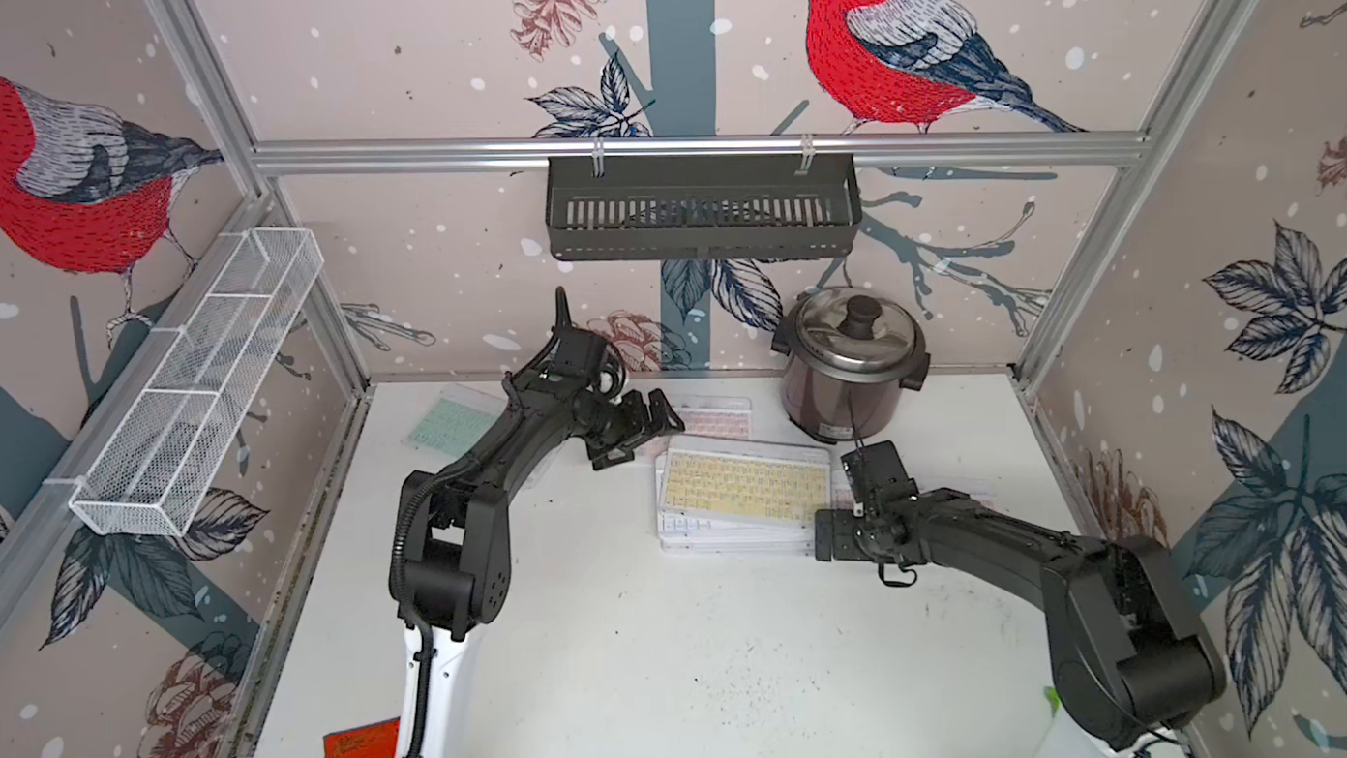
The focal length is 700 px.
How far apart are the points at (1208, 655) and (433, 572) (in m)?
0.596
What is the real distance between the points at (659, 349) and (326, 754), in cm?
78.0
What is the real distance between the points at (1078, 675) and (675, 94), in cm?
79.8
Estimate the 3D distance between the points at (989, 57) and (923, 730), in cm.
83.7
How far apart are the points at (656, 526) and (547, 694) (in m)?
0.268
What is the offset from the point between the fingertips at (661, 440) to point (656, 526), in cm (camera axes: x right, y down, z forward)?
-0.7, 12.2, -1.2
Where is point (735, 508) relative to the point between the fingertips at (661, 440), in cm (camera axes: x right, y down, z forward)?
10.7, 9.8, -0.5
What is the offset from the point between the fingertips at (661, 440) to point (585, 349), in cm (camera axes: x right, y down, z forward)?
-9.3, -11.2, -16.1
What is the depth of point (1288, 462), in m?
0.732
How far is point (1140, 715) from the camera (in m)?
0.484
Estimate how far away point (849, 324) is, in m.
1.027
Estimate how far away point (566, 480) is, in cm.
110.5
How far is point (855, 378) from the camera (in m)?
1.012
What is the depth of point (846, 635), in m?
0.925
